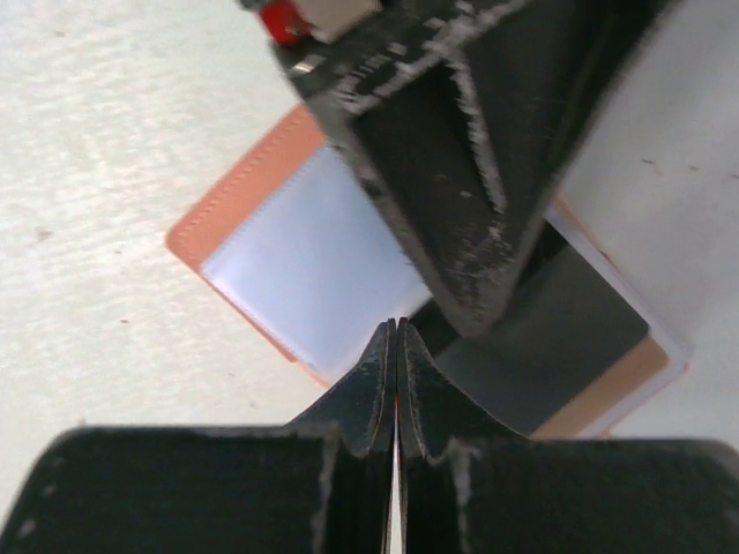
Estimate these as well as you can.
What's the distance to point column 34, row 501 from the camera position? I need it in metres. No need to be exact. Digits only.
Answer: 0.03
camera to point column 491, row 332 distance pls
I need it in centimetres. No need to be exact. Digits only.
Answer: 17
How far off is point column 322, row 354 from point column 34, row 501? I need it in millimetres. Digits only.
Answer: 145
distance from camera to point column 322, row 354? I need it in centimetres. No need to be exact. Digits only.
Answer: 18
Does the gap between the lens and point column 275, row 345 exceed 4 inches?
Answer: Yes
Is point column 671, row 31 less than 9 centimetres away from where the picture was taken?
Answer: No
